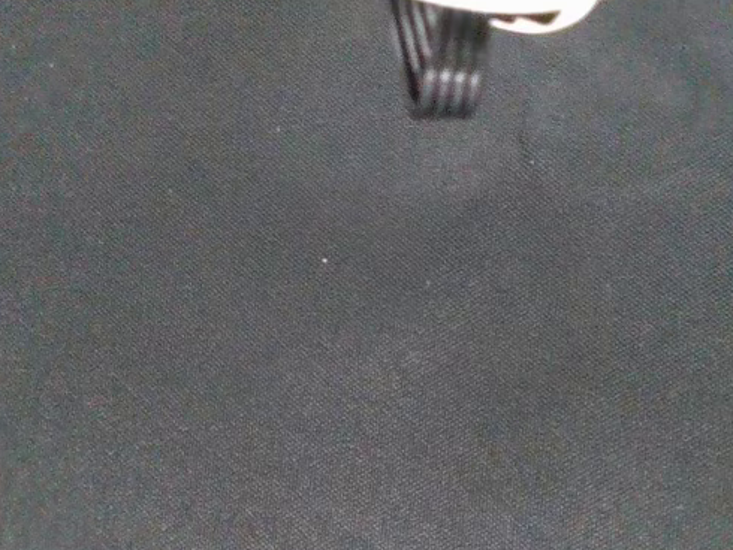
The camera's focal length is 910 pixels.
- sensor-to-surface at (563,257) distance: 190 millimeters
- the surface at (196,465) distance to camera: 193 millimeters
- the surface at (588,340) z distance from camera: 187 millimeters
- camera range to the surface at (87,419): 197 millimeters
- straight-line distance the surface at (240,12) to the surface at (588,340): 105 millimeters
